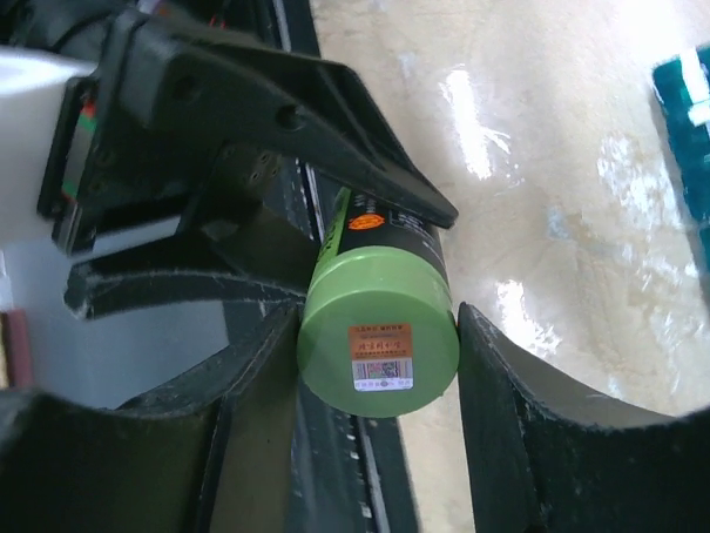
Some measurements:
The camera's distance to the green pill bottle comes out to 132 mm.
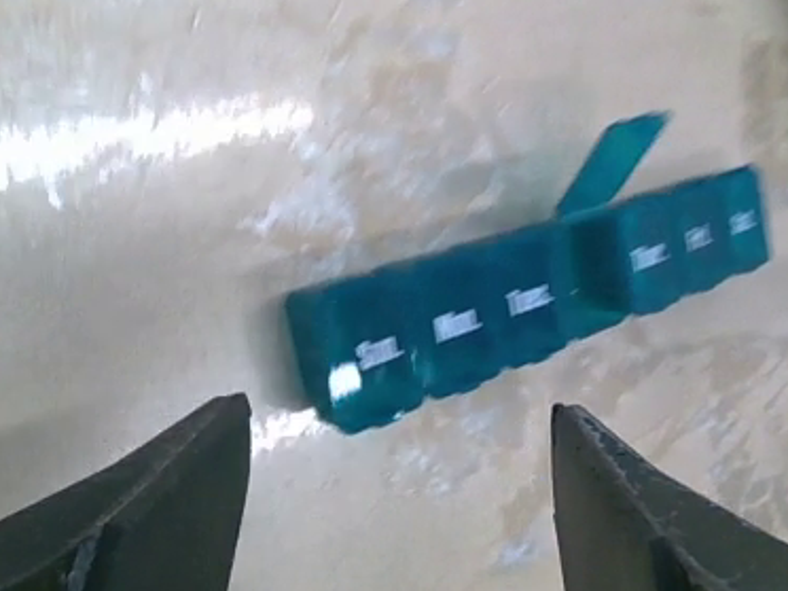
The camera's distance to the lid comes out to 244 mm.
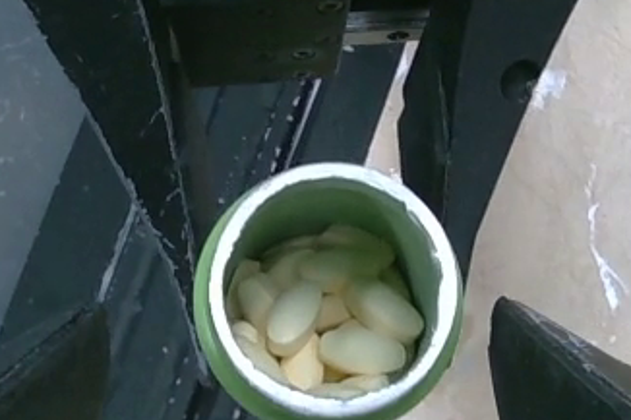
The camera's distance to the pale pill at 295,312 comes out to 140 mm.
